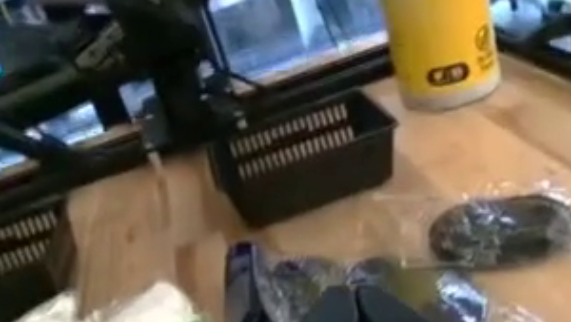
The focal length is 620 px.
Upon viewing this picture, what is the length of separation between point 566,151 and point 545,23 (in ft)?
0.74

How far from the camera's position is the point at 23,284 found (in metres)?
0.48

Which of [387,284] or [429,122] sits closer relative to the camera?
[387,284]

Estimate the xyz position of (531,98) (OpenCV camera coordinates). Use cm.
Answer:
(24.0, -6.0, 59.7)

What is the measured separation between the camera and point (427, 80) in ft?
2.03

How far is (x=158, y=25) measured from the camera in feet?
1.66

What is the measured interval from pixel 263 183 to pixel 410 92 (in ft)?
0.74

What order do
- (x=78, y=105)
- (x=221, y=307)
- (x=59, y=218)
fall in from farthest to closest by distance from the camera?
(x=78, y=105)
(x=59, y=218)
(x=221, y=307)

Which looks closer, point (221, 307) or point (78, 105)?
point (221, 307)

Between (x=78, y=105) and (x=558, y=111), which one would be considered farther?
(x=78, y=105)

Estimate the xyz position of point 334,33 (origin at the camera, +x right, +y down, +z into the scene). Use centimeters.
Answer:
(31.8, -81.6, 403.4)

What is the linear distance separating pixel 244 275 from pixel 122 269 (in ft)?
0.55

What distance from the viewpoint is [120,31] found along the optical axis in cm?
52.9

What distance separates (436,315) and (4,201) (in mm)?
568

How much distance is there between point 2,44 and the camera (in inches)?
50.11

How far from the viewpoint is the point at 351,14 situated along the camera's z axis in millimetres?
4009

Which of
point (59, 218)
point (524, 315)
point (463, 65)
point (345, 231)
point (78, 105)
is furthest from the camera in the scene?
point (78, 105)

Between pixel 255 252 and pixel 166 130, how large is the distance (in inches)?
13.70

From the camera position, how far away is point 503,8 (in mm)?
3743

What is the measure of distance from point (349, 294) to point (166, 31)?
437 mm

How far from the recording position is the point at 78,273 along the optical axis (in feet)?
1.79

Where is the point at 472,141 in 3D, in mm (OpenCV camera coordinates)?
(169, -16, 550)

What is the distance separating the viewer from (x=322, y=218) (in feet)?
1.66
